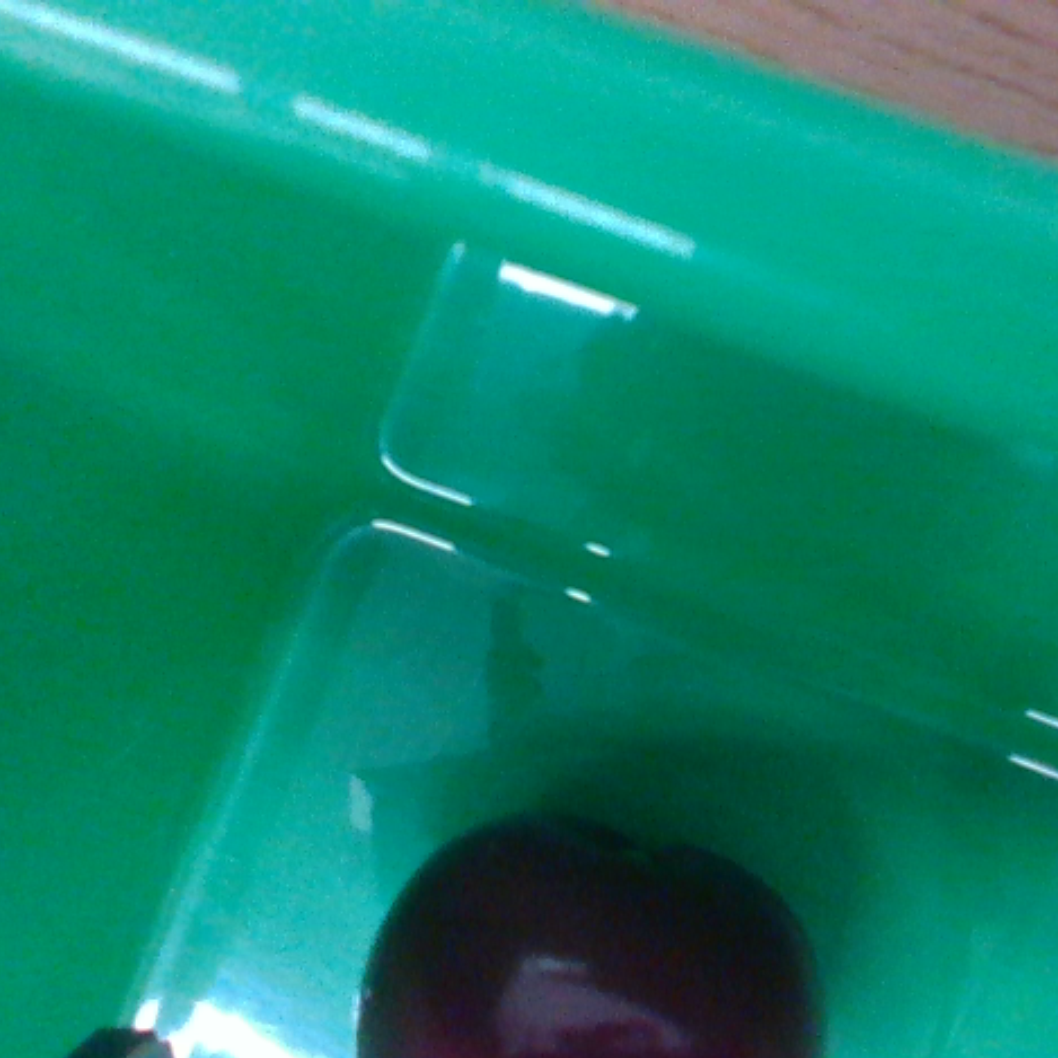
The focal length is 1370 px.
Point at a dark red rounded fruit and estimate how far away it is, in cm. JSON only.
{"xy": [549, 953], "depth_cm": 14.8}
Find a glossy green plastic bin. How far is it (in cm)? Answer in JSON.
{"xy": [459, 411], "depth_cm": 18.8}
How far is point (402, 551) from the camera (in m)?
0.191
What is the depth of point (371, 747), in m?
0.191
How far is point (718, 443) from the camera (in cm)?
18.8
